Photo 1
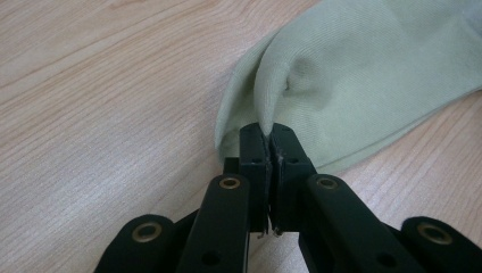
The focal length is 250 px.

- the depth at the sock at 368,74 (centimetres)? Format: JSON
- {"estimate_cm": 11.3}
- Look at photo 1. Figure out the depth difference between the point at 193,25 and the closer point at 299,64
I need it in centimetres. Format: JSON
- {"estimate_cm": 3.6}
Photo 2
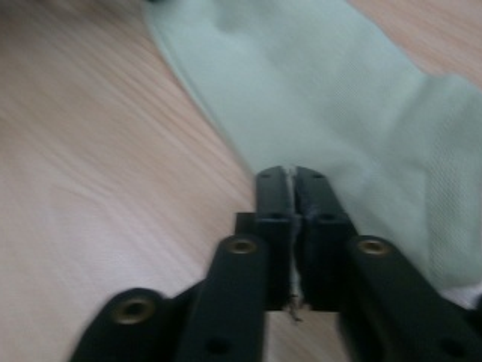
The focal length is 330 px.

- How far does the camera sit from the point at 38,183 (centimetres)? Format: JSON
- {"estimate_cm": 15.5}
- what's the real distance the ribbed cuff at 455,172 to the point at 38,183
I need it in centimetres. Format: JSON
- {"estimate_cm": 17.2}
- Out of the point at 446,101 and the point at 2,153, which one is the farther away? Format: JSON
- {"estimate": "point at 2,153"}
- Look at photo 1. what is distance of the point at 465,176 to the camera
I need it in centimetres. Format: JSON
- {"estimate_cm": 12.1}
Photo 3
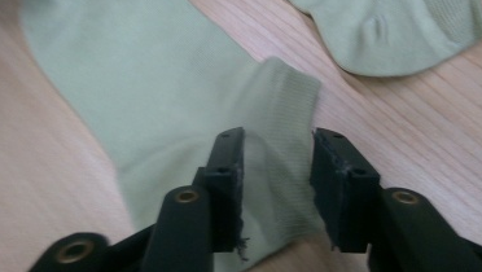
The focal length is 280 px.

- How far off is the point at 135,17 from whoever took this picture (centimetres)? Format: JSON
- {"estimate_cm": 14.7}
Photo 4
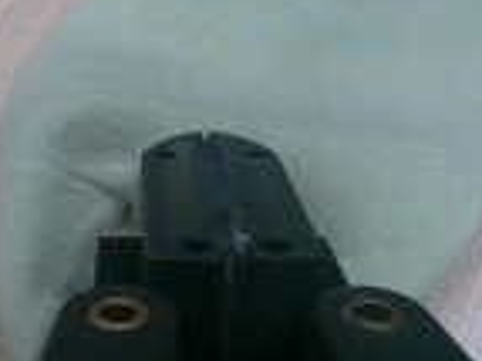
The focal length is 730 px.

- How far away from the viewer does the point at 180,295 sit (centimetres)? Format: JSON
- {"estimate_cm": 7.4}
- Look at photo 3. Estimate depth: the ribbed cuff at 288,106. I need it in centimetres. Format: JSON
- {"estimate_cm": 12.5}
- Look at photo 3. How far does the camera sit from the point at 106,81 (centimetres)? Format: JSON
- {"estimate_cm": 13.7}
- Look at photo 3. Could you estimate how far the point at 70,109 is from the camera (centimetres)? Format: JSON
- {"estimate_cm": 13.5}
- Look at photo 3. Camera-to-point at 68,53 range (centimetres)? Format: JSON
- {"estimate_cm": 14.4}
